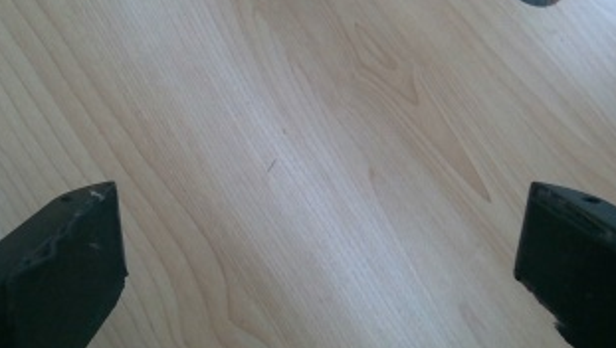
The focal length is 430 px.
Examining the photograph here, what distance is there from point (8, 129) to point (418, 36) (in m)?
0.241

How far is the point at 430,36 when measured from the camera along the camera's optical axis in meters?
0.275

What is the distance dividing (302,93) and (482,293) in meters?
0.154

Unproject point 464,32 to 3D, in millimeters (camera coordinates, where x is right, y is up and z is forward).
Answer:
(99, 90, 281)

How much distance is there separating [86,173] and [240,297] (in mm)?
104

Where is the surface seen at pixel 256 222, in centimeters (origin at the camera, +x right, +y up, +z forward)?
(-2.8, -2.6, 23.1)

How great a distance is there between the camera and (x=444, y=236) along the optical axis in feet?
0.827

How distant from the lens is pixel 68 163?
0.216 meters

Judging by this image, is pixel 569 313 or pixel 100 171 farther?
pixel 100 171

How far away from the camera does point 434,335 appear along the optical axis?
0.240 m

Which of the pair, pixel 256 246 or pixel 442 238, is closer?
pixel 256 246

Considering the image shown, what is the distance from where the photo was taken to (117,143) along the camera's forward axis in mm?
223

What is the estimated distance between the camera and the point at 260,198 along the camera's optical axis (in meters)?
0.234

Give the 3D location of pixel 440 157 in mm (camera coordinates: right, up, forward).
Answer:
(78, 10, 261)

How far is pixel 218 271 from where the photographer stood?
22.2 centimetres

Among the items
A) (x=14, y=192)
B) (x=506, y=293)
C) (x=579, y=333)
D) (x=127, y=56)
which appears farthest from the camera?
(x=506, y=293)

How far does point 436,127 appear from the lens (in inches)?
10.39

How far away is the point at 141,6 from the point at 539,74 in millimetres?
251

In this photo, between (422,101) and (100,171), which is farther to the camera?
(422,101)

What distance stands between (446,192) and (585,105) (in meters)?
0.117

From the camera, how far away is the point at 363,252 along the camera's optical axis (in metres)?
0.240

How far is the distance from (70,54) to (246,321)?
17.3cm

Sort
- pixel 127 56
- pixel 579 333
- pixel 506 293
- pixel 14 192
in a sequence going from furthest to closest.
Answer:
1. pixel 506 293
2. pixel 127 56
3. pixel 14 192
4. pixel 579 333
